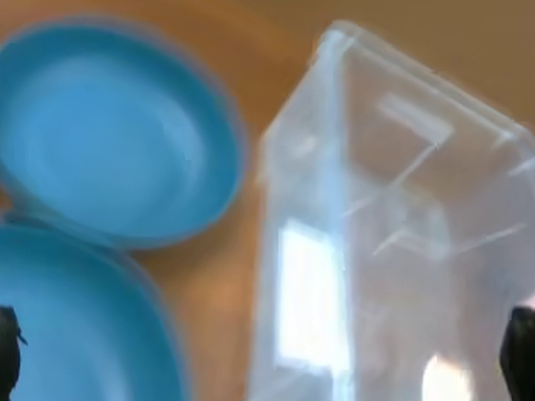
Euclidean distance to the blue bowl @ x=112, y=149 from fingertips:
34.0 cm
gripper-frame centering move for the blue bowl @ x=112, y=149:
12.4 cm left, then 10.5 cm down
